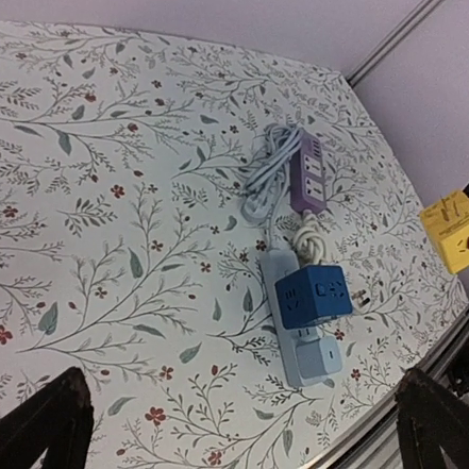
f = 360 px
Moving straight along its axis, the tool tip reaches the level of the yellow cube at (454,218) after 243 millimetres.
The remaining forward travel before the fingers are even with the dark blue cube at (313,296) is 233 millimetres.
The side-to-side move that centers the gripper on the yellow cube at (454,218) is 223 millimetres right.
In the left-right direction, the dark blue cube at (313,296) is displaced from the claw by 73 millimetres right.
